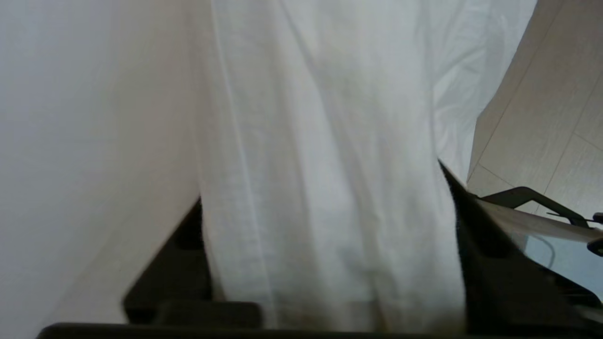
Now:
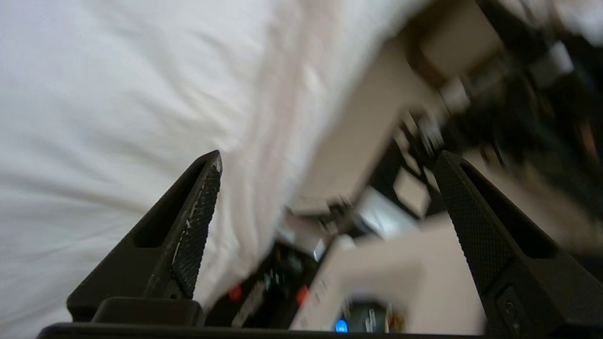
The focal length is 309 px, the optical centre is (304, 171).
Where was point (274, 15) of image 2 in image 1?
out of view
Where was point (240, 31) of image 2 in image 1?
out of view
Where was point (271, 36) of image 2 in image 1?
out of view
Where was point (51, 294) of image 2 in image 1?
out of view
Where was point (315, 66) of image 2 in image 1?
out of view
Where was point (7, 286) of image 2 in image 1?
out of view
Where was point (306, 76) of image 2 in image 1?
out of view
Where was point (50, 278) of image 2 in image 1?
out of view
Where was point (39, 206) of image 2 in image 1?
out of view
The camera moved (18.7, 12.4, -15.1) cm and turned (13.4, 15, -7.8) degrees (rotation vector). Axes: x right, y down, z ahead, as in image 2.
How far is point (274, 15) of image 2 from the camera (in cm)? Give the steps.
Match in image 1: out of view, so can't triangulate
Depth by eye: about 45.7 cm
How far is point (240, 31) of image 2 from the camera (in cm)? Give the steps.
Match in image 1: out of view, so can't triangulate
Depth by eye: about 43.6 cm
